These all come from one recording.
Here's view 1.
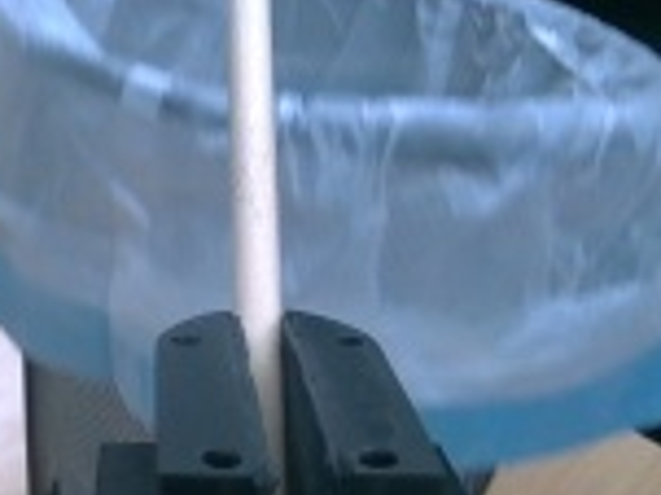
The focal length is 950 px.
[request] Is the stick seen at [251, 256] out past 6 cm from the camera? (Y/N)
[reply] Y.
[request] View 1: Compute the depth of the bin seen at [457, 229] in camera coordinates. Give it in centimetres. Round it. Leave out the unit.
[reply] 25
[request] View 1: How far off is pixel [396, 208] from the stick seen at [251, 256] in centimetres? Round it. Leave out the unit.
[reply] 13
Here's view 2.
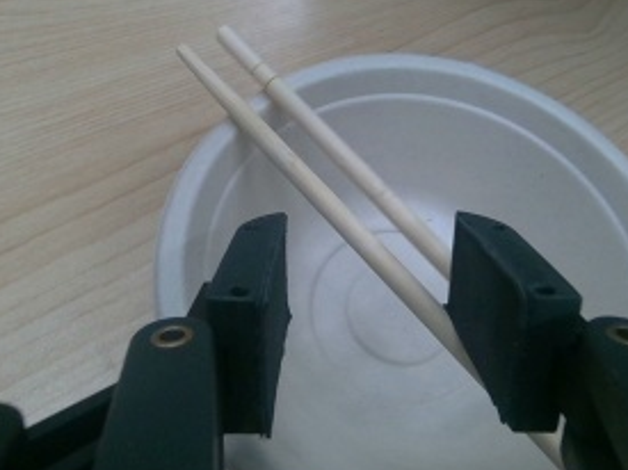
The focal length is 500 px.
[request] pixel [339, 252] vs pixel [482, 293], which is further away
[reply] pixel [339, 252]
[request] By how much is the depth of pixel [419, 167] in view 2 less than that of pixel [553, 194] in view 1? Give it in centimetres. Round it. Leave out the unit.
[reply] 9
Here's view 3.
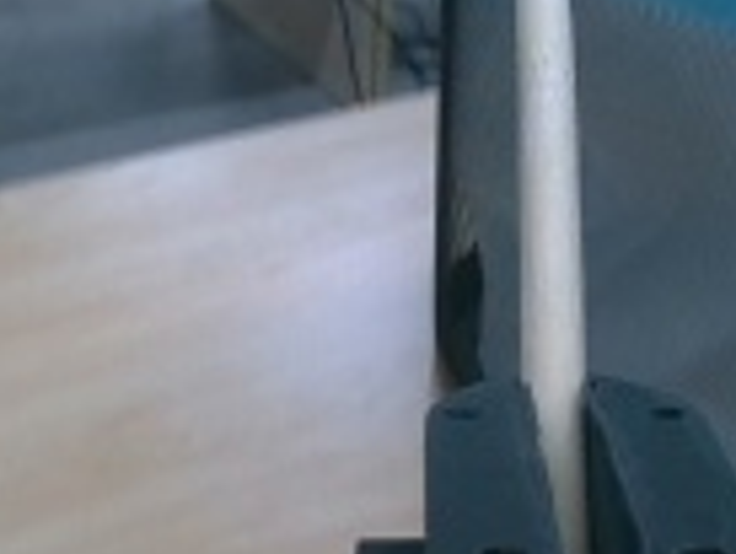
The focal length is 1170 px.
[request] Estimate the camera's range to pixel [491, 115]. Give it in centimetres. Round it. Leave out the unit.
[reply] 35
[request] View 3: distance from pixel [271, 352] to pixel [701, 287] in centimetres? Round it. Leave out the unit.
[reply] 17
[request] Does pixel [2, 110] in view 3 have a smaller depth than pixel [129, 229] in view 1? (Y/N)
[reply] N.
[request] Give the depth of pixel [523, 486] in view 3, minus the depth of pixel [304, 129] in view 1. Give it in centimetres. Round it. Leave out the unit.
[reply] -15
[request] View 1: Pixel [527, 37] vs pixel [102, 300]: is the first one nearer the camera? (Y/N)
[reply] N.
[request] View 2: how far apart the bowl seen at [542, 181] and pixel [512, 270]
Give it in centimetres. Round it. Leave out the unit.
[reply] 9
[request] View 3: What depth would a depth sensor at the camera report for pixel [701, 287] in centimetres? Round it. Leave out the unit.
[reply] 32
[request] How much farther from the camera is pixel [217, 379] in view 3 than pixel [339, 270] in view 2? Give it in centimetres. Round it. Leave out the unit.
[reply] 26
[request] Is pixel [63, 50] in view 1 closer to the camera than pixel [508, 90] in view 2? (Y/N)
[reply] N.
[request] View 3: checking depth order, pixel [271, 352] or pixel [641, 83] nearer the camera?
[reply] pixel [641, 83]
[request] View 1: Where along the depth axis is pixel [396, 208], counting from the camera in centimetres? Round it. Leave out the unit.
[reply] 25
